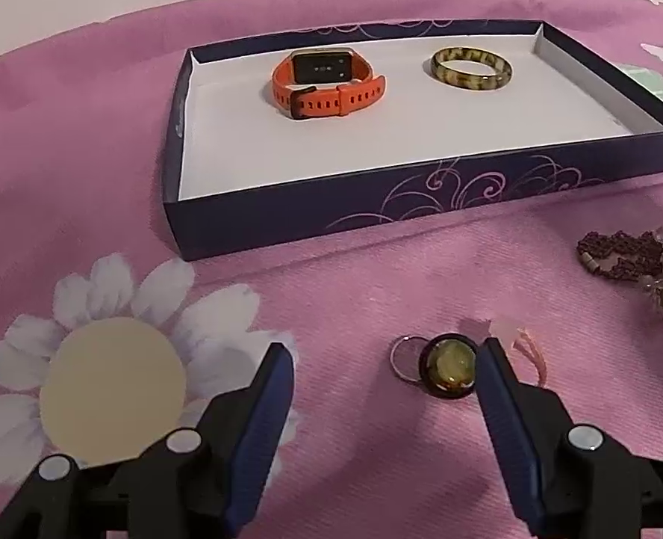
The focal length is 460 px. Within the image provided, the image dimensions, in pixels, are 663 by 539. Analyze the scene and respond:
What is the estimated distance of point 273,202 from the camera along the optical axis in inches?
7.19

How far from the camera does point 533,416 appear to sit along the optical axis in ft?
0.28

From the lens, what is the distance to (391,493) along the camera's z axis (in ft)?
0.41

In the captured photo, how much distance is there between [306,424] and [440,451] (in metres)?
0.04

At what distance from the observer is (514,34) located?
0.33m

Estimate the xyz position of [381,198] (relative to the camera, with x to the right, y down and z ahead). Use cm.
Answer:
(2.1, -3.0, 19.3)

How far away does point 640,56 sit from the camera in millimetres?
350

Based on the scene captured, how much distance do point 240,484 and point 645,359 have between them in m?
0.15

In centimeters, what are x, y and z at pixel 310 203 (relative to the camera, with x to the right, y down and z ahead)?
(-0.9, -2.7, 18.7)

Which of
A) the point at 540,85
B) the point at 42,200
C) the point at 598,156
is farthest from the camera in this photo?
the point at 540,85

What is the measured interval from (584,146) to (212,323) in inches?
7.43

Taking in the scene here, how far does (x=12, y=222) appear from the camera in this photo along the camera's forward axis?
0.22 m

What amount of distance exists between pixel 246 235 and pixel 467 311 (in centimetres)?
9.5

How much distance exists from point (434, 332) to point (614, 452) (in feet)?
0.32

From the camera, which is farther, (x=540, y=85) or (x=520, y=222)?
(x=540, y=85)

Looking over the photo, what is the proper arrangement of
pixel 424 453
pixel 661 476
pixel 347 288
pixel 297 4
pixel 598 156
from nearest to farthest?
pixel 661 476 < pixel 424 453 < pixel 347 288 < pixel 598 156 < pixel 297 4

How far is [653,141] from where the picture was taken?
7.99 inches

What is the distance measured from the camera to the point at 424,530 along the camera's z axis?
0.12m

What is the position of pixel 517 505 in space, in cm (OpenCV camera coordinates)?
(3.4, 4.7, 7.5)

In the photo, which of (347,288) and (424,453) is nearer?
(424,453)

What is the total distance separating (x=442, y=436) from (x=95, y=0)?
440 mm

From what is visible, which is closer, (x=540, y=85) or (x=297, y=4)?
(x=540, y=85)

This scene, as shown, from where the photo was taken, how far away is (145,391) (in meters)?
0.15
